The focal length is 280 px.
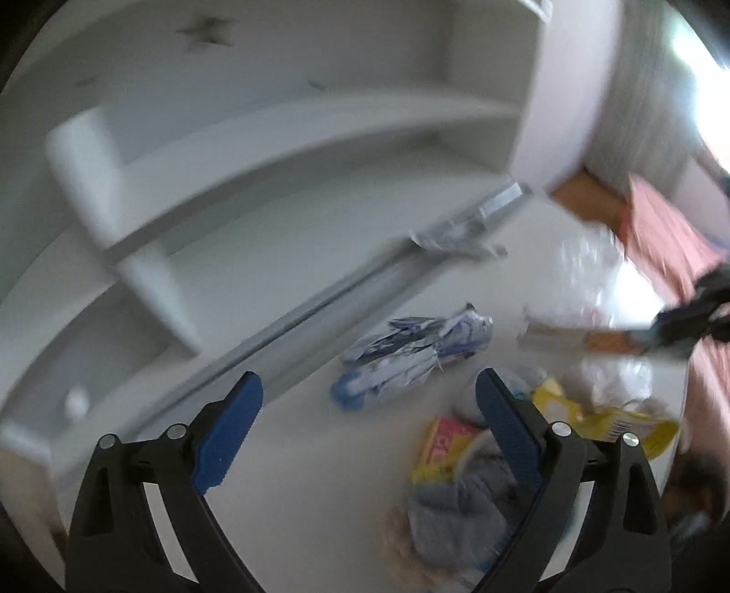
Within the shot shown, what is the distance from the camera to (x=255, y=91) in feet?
0.68

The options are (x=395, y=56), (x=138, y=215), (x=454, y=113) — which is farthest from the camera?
(x=395, y=56)

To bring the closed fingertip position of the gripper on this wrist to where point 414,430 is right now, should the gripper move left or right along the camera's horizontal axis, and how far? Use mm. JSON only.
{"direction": "right", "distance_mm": 33}

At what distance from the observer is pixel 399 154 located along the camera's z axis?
396 mm

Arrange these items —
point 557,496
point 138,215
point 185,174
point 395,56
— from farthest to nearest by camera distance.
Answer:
point 395,56
point 185,174
point 138,215
point 557,496

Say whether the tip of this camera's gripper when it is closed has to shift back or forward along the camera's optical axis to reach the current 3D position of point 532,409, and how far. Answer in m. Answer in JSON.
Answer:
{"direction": "back", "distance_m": 0.054}

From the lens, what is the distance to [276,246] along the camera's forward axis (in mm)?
267

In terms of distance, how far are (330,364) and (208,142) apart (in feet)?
0.65

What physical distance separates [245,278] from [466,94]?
38.3 cm

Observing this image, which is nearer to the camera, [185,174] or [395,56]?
[185,174]

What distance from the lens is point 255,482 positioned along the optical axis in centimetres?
14.5

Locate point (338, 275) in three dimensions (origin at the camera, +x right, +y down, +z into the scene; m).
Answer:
(-0.024, -0.019, 0.246)

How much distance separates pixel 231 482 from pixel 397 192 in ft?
1.12

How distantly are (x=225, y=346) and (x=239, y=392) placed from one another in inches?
4.95

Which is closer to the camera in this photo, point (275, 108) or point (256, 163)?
point (256, 163)

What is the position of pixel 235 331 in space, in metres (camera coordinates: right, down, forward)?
(-0.105, 0.028, 0.209)

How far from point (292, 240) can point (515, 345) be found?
0.762ft

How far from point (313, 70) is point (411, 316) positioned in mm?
277

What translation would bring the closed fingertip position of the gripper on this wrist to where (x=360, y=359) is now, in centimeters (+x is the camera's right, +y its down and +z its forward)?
(-0.3, 1.1, 7.0)

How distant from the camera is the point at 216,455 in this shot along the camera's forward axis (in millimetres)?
67

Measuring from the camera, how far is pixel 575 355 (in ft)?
0.67

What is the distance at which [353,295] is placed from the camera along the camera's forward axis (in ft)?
0.77

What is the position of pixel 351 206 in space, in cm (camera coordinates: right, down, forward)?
(-1.6, -10.3, 30.7)

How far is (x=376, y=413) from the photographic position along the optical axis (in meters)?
0.18

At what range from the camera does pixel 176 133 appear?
0.18 meters

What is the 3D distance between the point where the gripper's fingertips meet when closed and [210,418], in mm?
75

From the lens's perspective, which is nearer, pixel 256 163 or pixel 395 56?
pixel 256 163
